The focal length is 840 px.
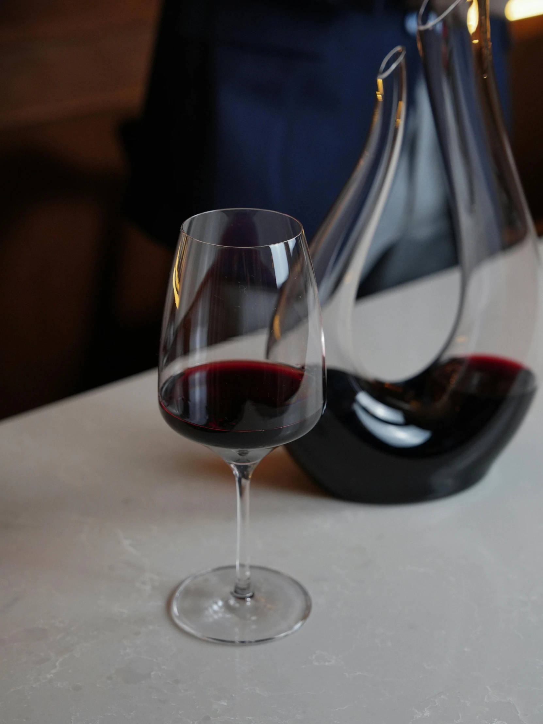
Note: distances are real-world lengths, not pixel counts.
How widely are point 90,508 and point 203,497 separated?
3.4 inches

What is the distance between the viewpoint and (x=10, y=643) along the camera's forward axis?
19.2 inches

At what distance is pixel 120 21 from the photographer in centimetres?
276

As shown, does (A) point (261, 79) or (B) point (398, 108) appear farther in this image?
(A) point (261, 79)

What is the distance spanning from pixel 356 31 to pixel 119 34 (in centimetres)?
139

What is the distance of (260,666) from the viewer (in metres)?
0.48

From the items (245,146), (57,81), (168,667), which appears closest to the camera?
(168,667)

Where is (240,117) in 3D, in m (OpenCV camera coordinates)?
(-0.06, -0.49, 1.69)

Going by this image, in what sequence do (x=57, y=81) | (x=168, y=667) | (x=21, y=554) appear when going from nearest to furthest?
(x=168, y=667) < (x=21, y=554) < (x=57, y=81)

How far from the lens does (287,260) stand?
45cm

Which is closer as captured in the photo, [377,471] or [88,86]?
[377,471]

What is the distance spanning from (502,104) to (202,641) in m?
1.45

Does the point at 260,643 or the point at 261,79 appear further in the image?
the point at 261,79

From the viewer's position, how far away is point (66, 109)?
109 inches

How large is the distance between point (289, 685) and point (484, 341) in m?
0.32

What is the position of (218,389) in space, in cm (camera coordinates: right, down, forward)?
(-3, 2, 47)

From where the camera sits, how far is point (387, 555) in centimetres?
58

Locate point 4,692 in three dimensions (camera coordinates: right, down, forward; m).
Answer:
(-0.14, 0.18, 0.45)

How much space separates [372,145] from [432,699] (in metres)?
0.37

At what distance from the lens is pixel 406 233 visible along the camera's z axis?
1.52 metres

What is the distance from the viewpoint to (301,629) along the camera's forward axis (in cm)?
51

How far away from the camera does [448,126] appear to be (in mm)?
611

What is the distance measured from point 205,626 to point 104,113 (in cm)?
260
